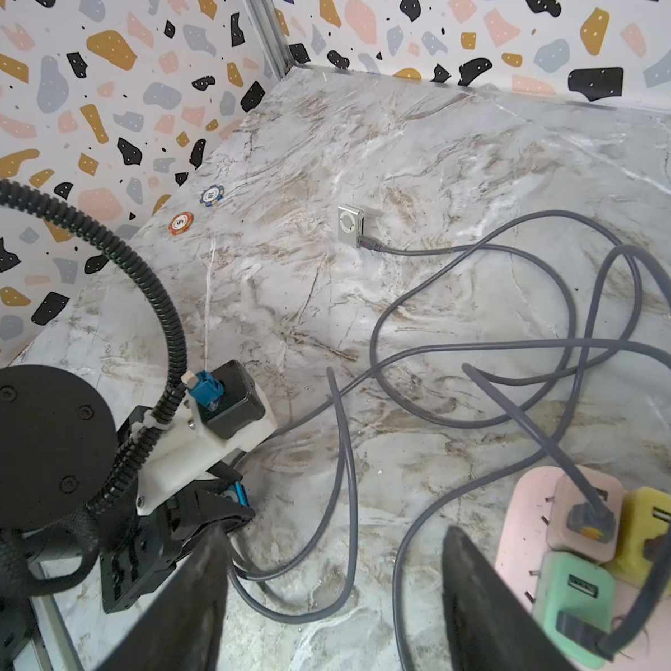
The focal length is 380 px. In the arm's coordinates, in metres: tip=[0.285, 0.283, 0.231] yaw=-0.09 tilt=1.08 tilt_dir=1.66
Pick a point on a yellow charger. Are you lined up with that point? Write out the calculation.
Yellow charger: pixel (648, 511)
Where the gripper would land, going straight down: (429, 584)
Gap right in the image ≈ 0.117 m
Gap up in the image ≈ 0.026 m
Image right, in the arm's axes = (cos(yaw), sin(yaw)) = (cos(-0.09), sin(-0.09)) = (0.996, -0.090)
Image up, in the arm's axes = (-sin(yaw), cos(yaw)) = (0.090, 0.996)
Move = gap right × image right + gap up × image up = 0.117 × (0.996, -0.090) + 0.026 × (0.090, 0.996) = (0.119, 0.015) m
Target = tip + move = (0.285, 0.283) + (0.119, 0.015) = (0.404, 0.298) m
Distance to move = √(0.119² + 0.015²) = 0.120 m
Lined up (within 0.02 m)? 0.120 ≥ 0.02, so no
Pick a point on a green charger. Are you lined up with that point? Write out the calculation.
Green charger: pixel (572, 586)
Where the gripper would land, going straight down: (429, 584)
Gap right in the image ≈ 0.076 m
Gap up in the image ≈ -0.003 m
Image right, in the arm's axes = (cos(yaw), sin(yaw)) = (cos(-0.09), sin(-0.09)) = (0.996, -0.090)
Image up, in the arm's axes = (-sin(yaw), cos(yaw)) = (0.090, 0.996)
Move = gap right × image right + gap up × image up = 0.076 × (0.996, -0.090) + (-0.003) × (0.090, 0.996) = (0.075, -0.010) m
Target = tip + move = (0.285, 0.283) + (0.075, -0.010) = (0.360, 0.273) m
Distance to move = √(0.075² + (-0.010)²) = 0.076 m
Lined up (within 0.02 m)? 0.076 ≥ 0.02, so no
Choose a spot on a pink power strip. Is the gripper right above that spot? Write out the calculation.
Pink power strip: pixel (523, 535)
Where the gripper would land, going straight down: (429, 584)
Gap right in the image ≈ 0.064 m
Gap up in the image ≈ 0.023 m
Image right, in the arm's axes = (cos(yaw), sin(yaw)) = (cos(-0.09), sin(-0.09)) = (0.996, -0.090)
Image up, in the arm's axes = (-sin(yaw), cos(yaw)) = (0.090, 0.996)
Move = gap right × image right + gap up × image up = 0.064 × (0.996, -0.090) + 0.023 × (0.090, 0.996) = (0.066, 0.017) m
Target = tip + move = (0.285, 0.283) + (0.066, 0.017) = (0.351, 0.300) m
Distance to move = √(0.066² + 0.017²) = 0.068 m
Lined up (within 0.02 m)? 0.068 ≥ 0.02, so no
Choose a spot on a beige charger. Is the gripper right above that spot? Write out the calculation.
Beige charger: pixel (564, 508)
Where the gripper would land, going straight down: (429, 584)
Gap right in the image ≈ 0.082 m
Gap up in the image ≈ 0.029 m
Image right, in the arm's axes = (cos(yaw), sin(yaw)) = (cos(-0.09), sin(-0.09)) = (0.996, -0.090)
Image up, in the arm's axes = (-sin(yaw), cos(yaw)) = (0.090, 0.996)
Move = gap right × image right + gap up × image up = 0.082 × (0.996, -0.090) + 0.029 × (0.090, 0.996) = (0.084, 0.022) m
Target = tip + move = (0.285, 0.283) + (0.084, 0.022) = (0.369, 0.305) m
Distance to move = √(0.084² + 0.022²) = 0.087 m
Lined up (within 0.02 m)? 0.087 ≥ 0.02, so no
